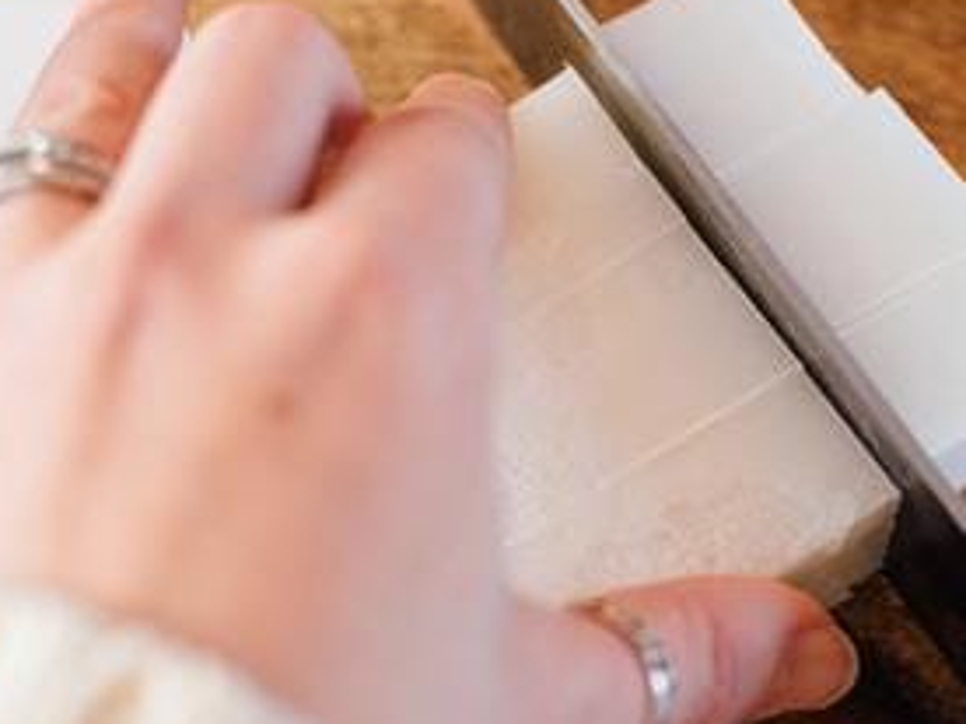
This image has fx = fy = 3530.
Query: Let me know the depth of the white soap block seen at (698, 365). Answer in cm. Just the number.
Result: 52.8
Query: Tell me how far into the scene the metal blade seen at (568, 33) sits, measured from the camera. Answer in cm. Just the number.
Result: 54.7
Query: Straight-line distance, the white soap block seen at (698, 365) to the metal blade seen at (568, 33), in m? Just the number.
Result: 0.059
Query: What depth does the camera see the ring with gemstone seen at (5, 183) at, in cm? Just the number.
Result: 46.2
